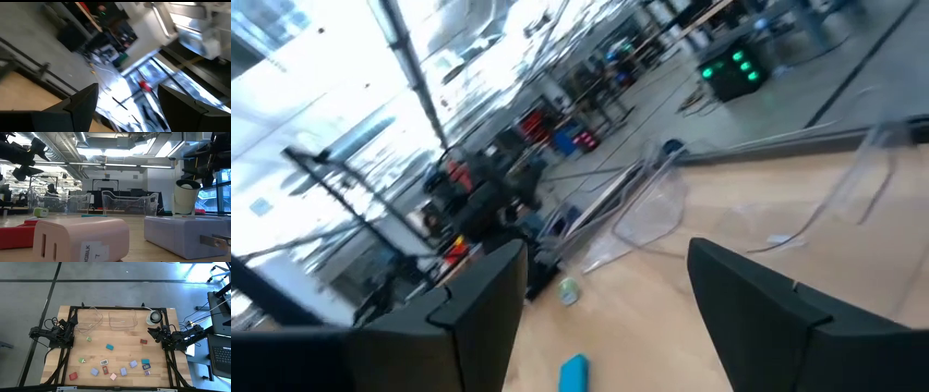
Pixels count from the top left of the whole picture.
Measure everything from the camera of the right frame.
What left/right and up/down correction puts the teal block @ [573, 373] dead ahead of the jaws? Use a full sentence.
The planar move that aligns the end effector with the teal block @ [573, 373] is 0.6 inches left and 11.4 inches down.
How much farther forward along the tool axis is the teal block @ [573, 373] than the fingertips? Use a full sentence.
Counting only the direction the gripper points, the teal block @ [573, 373] is ahead of the jaw tips by 8.6 inches.
